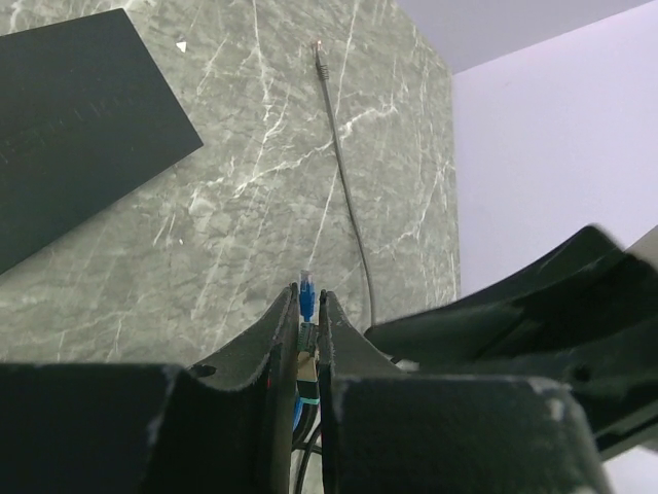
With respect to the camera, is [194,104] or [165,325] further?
[194,104]

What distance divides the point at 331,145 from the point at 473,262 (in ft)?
1.420

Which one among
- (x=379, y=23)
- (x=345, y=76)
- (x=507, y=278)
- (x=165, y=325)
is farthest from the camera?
(x=379, y=23)

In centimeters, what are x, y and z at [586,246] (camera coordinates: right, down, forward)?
(11.9, -0.1, 18.4)

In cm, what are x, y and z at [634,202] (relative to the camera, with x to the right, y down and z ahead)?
(48.5, -7.5, 62.8)

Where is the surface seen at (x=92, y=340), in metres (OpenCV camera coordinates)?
(-0.149, 0.057, 0.252)

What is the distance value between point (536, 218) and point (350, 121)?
415 mm

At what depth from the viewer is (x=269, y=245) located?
38.0 centimetres

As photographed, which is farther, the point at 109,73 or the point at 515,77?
the point at 515,77

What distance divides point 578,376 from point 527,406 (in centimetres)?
15.2

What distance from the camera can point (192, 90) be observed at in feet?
1.076

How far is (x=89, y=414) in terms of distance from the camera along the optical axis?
0.101ft

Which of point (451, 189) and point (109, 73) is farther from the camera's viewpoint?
point (451, 189)

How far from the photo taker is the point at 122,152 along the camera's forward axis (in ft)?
0.829

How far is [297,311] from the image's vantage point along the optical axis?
0.383 ft

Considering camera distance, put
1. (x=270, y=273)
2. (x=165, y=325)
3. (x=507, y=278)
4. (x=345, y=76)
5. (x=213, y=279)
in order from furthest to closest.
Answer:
(x=345, y=76) > (x=270, y=273) > (x=213, y=279) > (x=165, y=325) > (x=507, y=278)

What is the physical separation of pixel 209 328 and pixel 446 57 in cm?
73.8

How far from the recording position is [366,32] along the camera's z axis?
56.4 cm

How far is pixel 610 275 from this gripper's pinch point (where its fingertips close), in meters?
0.137

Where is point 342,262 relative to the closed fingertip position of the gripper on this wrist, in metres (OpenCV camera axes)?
(0.024, -0.002, 0.320)

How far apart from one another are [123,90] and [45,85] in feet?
0.147

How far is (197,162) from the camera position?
326mm

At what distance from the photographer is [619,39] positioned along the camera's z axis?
0.674 metres

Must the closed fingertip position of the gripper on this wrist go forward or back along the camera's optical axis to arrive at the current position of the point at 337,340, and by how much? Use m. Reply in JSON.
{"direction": "back", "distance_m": 0.055}

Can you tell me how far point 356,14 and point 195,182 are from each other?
37.9 centimetres

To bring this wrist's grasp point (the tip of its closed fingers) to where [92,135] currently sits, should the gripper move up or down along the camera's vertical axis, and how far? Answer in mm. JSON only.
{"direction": "up", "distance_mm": 86}

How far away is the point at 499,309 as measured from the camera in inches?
7.23
